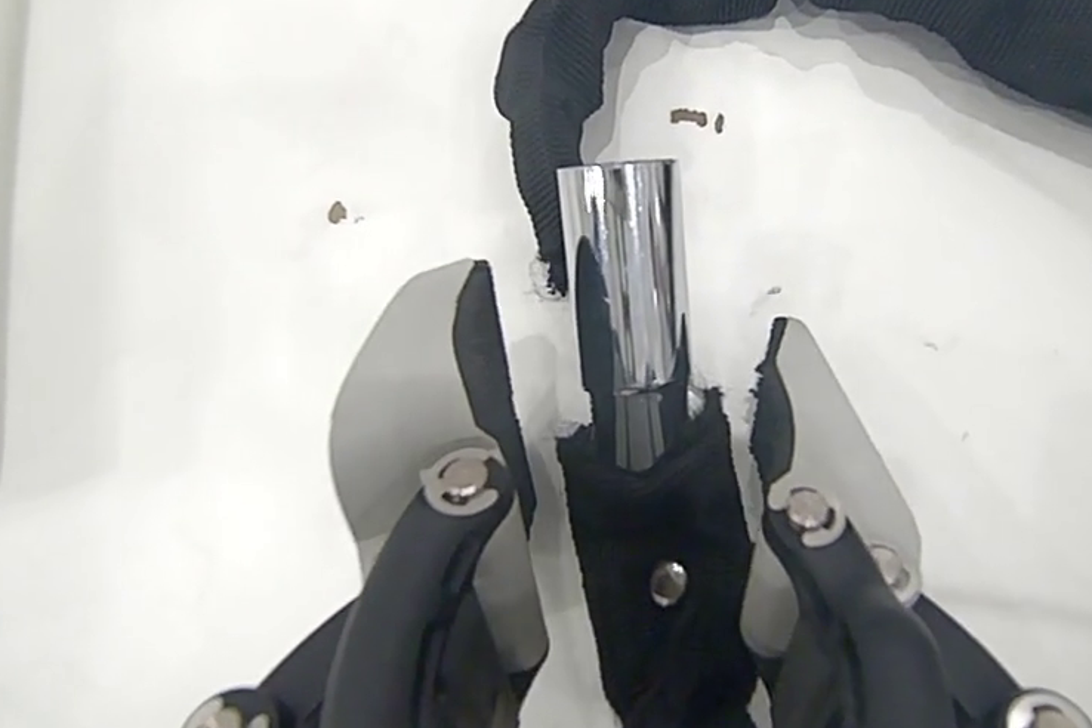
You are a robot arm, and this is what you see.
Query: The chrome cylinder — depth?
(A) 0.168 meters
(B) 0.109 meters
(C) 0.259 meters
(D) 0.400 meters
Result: B
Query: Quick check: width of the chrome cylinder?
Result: 0.018 meters
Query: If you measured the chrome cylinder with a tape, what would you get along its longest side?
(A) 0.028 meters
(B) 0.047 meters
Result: B
